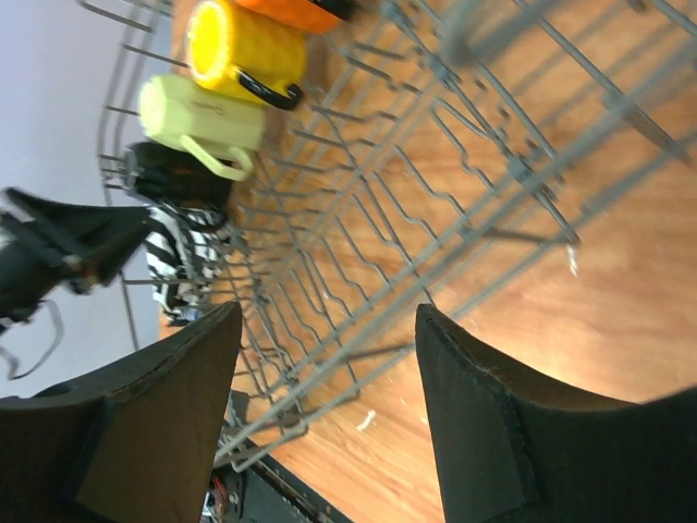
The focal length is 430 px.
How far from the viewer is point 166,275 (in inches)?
26.09

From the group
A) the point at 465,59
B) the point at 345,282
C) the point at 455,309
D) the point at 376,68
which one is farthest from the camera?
the point at 345,282

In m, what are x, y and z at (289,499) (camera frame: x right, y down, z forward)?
(-0.069, 0.295, 0.516)

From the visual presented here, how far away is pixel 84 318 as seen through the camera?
0.78 m

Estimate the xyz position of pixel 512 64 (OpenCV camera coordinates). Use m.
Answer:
(0.121, -0.141, 0.305)

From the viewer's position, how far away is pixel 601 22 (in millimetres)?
264

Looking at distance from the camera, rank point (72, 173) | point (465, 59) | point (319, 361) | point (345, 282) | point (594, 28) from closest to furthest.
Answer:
point (594, 28) → point (465, 59) → point (345, 282) → point (319, 361) → point (72, 173)

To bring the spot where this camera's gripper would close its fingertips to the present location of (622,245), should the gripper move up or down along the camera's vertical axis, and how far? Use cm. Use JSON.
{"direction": "up", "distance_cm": 2.8}

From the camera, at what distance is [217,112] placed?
0.44m

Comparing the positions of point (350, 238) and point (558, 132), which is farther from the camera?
point (350, 238)

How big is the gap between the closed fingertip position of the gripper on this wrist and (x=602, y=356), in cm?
21.3

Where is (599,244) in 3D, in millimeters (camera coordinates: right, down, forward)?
(164, -9, 271)

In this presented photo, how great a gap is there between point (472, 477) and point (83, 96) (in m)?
0.88

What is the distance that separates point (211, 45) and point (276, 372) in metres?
0.35

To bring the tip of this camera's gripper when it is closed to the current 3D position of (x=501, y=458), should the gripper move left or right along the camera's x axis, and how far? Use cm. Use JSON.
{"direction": "right", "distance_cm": 3.2}

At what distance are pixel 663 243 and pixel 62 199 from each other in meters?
0.85

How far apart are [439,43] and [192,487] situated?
33.6cm

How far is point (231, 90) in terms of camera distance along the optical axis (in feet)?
1.35

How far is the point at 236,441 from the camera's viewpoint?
0.938 feet

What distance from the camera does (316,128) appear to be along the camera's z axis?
44.9 cm

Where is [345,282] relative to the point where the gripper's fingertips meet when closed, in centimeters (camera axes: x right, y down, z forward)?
(0.7, 0.5, 28.0)

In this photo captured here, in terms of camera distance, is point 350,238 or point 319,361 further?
point 319,361

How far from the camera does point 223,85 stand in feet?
1.31

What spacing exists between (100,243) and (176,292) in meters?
0.20

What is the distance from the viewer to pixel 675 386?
0.794 feet

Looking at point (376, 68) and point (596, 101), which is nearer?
point (596, 101)

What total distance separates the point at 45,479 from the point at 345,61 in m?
0.43
